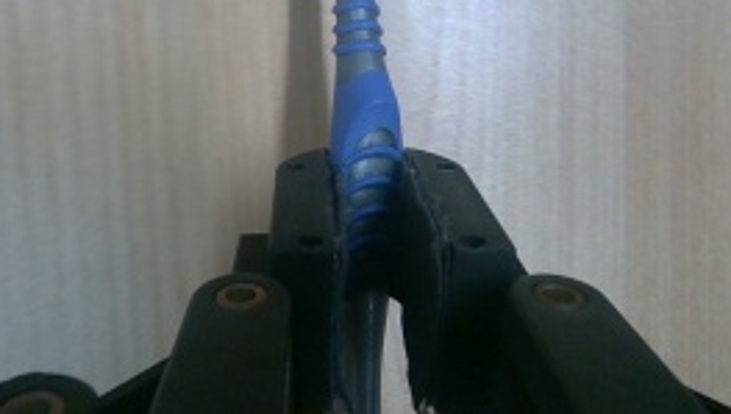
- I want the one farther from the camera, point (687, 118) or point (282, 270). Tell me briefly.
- Of point (687, 118) and point (282, 270), the camera is farther from point (687, 118).
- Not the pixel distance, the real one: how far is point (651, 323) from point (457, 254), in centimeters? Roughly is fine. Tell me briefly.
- Going straight from point (651, 323) to point (457, 254) covers 8 cm.
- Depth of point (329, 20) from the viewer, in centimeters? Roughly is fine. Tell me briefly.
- Seen from the camera, point (329, 20) lies at a depth of 12 cm.
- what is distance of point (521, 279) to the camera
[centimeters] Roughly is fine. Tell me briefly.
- The z-distance from the camera to point (521, 279) is 8 cm.
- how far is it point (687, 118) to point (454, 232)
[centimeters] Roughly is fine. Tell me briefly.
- Between point (687, 118) and point (454, 232), the distance is 8 cm.
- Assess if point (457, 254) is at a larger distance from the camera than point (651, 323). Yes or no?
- no
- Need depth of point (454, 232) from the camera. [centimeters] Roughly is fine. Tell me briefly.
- Measured from the camera, point (454, 232) is 8 cm away.
